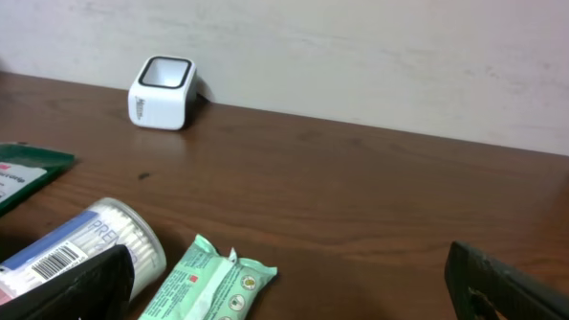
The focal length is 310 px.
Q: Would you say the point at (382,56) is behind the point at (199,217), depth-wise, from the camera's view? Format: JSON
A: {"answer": true}
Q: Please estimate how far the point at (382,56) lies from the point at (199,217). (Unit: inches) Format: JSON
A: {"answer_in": 16.6}
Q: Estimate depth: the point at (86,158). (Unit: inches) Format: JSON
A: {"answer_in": 16.2}
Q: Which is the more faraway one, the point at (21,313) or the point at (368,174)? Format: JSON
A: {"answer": "point at (368,174)"}
